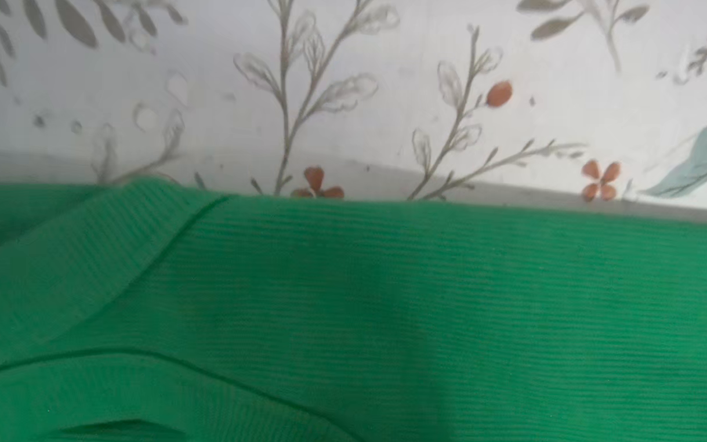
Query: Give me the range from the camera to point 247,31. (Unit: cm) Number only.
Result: 11.0
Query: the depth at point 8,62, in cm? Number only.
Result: 11.1
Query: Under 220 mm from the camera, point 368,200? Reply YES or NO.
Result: YES
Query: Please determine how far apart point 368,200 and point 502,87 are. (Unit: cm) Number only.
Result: 4.7
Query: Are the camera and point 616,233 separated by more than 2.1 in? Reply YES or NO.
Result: YES
